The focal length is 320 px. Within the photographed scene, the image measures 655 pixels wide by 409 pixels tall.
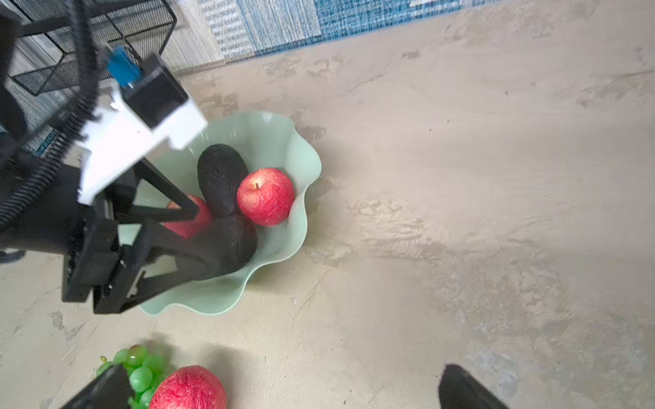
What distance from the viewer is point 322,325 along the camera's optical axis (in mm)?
280

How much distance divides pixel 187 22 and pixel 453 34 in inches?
17.67

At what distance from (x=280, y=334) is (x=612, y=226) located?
27.5 centimetres

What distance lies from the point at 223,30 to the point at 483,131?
18.45 inches

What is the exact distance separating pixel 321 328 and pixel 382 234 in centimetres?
10.0

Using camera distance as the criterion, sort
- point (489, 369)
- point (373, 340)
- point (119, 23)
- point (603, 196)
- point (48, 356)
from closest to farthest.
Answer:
point (489, 369), point (373, 340), point (603, 196), point (48, 356), point (119, 23)

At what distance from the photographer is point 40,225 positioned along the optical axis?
17.0 centimetres

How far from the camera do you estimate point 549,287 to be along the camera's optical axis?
0.259 metres

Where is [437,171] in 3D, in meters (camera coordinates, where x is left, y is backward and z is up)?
(-0.107, -0.336, 0.031)

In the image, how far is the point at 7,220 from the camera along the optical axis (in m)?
0.152

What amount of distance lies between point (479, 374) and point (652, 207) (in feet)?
0.585

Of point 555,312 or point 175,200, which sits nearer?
point 555,312

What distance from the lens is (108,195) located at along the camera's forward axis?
198 millimetres

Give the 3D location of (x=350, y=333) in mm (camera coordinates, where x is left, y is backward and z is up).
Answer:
(-17, -272, -102)

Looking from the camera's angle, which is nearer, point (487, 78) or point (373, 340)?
point (373, 340)

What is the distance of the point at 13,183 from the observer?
0.160 metres

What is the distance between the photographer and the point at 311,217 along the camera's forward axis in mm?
342

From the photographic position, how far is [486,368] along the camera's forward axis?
240mm

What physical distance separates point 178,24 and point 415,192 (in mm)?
529

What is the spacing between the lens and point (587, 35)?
381 mm

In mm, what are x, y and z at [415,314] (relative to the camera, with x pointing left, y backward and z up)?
(-69, -269, -84)

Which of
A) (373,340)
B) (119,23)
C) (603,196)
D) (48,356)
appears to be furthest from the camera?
(119,23)

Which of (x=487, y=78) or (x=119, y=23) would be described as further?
(x=119, y=23)
